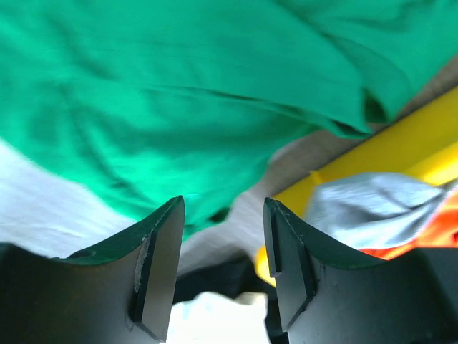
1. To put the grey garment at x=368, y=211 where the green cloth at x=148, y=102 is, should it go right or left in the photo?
Left
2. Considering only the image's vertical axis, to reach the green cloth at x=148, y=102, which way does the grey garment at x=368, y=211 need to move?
Up
